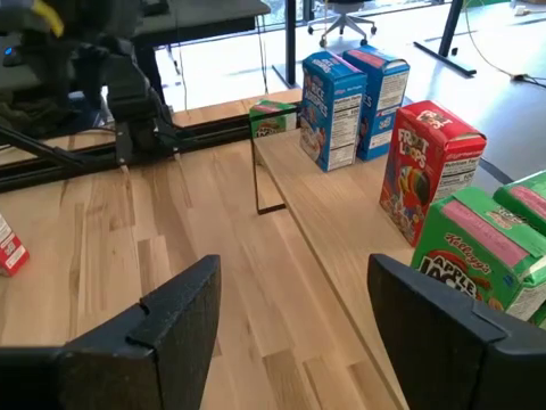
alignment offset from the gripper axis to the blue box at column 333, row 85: 2.5 inches right, 1.5 inches up
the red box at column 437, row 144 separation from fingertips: 9.6 inches
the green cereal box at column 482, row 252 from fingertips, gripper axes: 4.7 inches right, 1.9 inches down, 3.9 inches forward
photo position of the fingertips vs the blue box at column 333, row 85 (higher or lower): lower
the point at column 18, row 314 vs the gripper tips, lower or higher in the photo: lower
